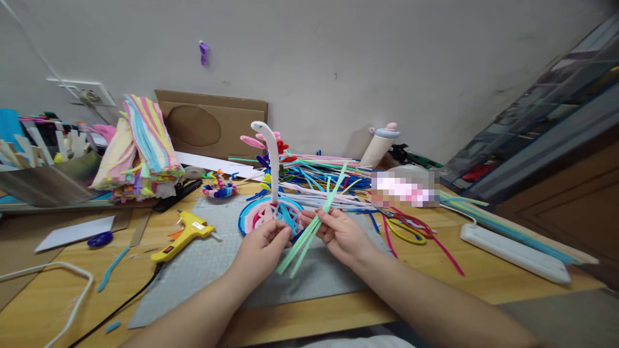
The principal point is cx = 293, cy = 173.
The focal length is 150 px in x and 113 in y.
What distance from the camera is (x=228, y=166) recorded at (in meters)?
0.542

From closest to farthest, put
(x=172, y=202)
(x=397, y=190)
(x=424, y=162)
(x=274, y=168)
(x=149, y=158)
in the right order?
(x=274, y=168) → (x=149, y=158) → (x=172, y=202) → (x=397, y=190) → (x=424, y=162)

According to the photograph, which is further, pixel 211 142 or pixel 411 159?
pixel 411 159

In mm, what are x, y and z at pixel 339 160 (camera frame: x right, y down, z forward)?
(174, -65, 578)

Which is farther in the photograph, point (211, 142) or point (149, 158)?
point (211, 142)

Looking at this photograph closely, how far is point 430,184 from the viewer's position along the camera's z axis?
441mm

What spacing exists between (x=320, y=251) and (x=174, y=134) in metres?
0.597

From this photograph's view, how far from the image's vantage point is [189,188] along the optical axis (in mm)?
454

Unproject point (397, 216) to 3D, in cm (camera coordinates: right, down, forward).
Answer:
(28.0, 15.2, 41.3)

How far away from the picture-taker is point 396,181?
0.487m

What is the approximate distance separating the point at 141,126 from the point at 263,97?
0.393 m

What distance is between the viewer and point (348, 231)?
242mm

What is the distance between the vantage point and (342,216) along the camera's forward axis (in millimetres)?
286

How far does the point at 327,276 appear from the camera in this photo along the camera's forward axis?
27.8 centimetres

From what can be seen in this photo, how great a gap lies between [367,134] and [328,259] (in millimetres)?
571

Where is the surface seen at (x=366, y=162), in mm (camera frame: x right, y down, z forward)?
(301, -59, 635)

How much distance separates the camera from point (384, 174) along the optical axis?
1.668 ft

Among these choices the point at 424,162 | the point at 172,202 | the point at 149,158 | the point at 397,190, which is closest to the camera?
the point at 149,158

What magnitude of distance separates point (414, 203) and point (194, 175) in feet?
2.296

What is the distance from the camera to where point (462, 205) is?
0.429m

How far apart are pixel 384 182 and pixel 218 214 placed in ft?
1.682

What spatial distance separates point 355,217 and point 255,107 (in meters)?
0.496
